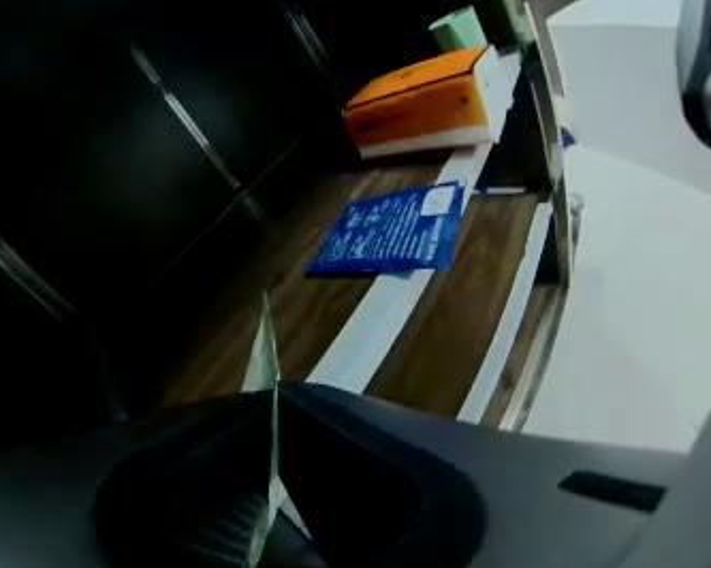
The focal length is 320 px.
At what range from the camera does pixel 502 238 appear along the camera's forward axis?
0.609 metres

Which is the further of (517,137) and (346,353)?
(517,137)

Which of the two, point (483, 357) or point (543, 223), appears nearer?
point (483, 357)

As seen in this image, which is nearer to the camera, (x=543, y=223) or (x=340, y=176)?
(x=340, y=176)

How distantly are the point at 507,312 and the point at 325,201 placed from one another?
342mm

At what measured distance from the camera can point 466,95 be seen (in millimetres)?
252

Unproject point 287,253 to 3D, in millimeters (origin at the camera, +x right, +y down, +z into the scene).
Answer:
(-68, -31, 319)

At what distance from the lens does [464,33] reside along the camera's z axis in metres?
0.336

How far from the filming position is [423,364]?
1.675 ft

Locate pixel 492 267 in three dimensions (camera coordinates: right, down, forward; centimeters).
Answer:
(24.3, -2.4, 57.8)

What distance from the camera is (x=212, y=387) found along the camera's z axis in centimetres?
23.0

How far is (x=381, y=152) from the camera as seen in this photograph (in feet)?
1.150

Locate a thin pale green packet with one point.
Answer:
(263, 376)

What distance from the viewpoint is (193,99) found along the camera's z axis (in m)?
0.444

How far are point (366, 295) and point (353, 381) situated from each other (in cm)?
6.1

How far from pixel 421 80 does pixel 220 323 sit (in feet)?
0.980

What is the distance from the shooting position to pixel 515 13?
1.285 ft

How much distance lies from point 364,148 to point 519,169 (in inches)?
17.09
